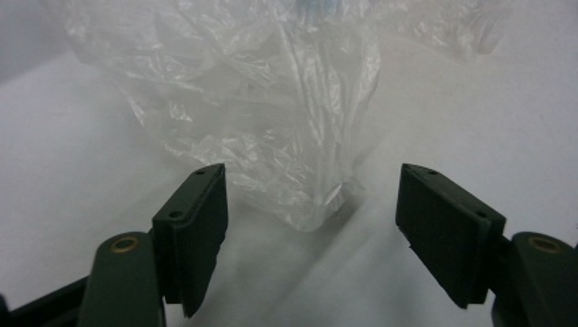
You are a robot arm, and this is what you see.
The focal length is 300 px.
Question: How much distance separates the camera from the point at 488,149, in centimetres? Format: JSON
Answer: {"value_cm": 13.5}

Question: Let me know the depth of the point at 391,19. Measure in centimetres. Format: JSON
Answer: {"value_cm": 15.8}

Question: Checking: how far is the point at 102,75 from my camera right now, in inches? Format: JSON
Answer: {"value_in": 5.1}

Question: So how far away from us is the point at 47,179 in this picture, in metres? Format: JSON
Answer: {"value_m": 0.111}

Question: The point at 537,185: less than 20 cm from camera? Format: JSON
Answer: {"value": true}

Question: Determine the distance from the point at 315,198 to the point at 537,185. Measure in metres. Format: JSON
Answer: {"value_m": 0.101}

